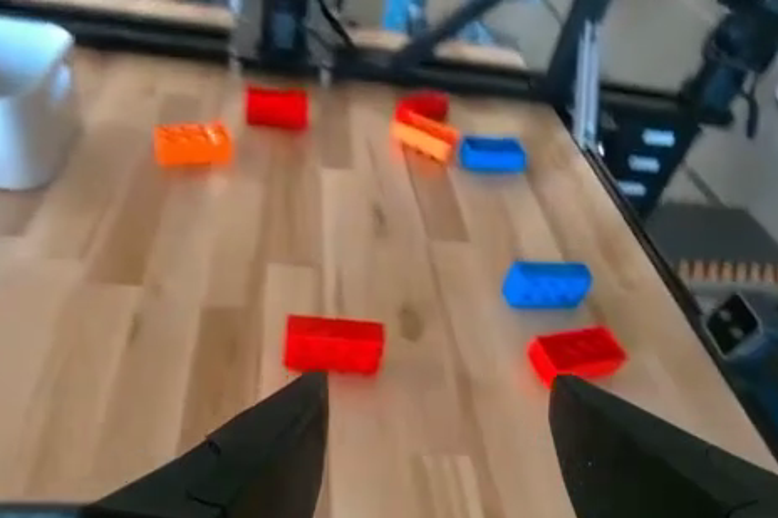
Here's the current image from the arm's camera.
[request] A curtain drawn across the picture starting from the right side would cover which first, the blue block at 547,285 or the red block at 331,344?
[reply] The blue block
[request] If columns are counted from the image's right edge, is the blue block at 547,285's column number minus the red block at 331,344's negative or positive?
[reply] Negative
